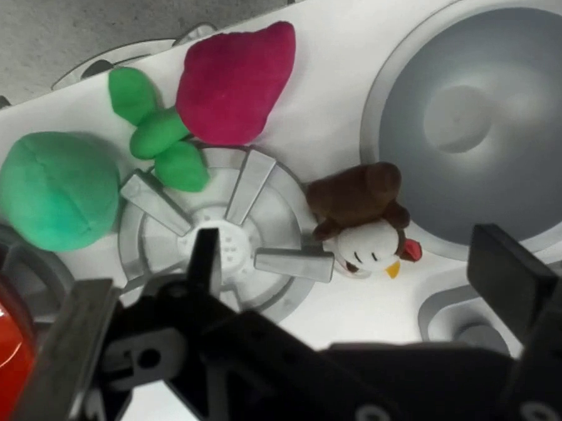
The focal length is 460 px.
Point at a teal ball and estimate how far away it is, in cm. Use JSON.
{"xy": [58, 189], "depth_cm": 23.9}
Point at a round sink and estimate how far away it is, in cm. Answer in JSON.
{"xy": [370, 119], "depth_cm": 28.0}
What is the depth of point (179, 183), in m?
0.277
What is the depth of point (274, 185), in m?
0.283
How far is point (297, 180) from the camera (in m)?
0.288
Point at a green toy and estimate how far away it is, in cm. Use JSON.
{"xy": [161, 133], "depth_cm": 26.9}
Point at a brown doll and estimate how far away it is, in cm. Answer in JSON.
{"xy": [353, 194], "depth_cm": 25.8}
